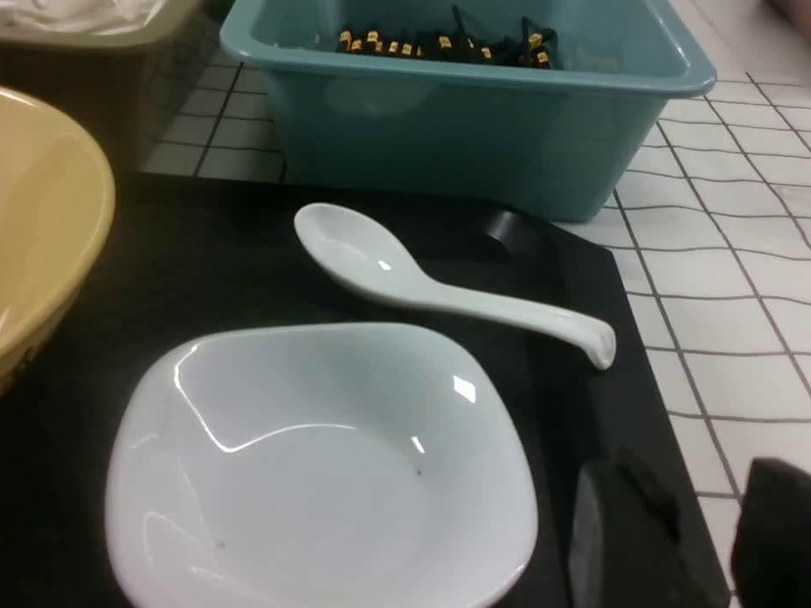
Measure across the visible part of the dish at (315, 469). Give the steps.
Physical size ≈ 13.3 cm
Edges: (109, 465), (528, 465)
Size in pixels = 528 - 109 = 419 px
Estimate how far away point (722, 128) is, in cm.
53.5
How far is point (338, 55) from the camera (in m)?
0.360
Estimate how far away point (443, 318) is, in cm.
35.0
